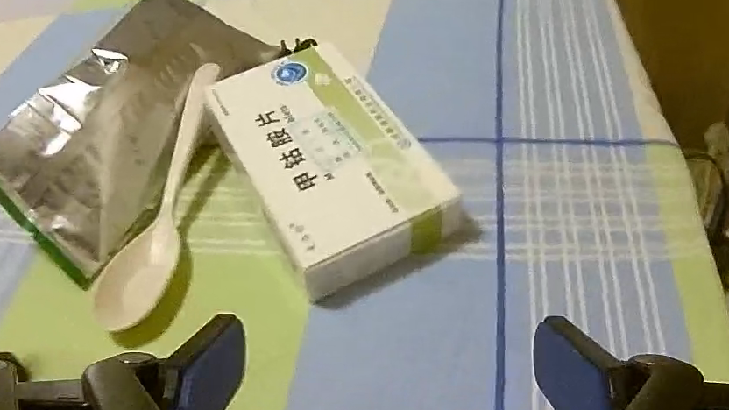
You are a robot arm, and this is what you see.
(1) Were the photo printed and hung upside down on a wall, which of the white plastic spoon at (154, 231) or the silver foil pouch at (102, 144) would be seen nearer the floor?
(A) the silver foil pouch
(B) the white plastic spoon
Solution: A
(2) Pulling the white plastic spoon at (154, 231) toward the side edge of the photo it's closest to: left or right?
(A) left
(B) right
Solution: A
